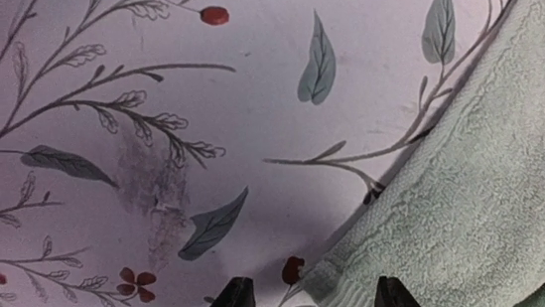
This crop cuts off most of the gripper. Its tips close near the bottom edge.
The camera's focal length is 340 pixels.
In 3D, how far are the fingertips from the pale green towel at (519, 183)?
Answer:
around 3.7 inches
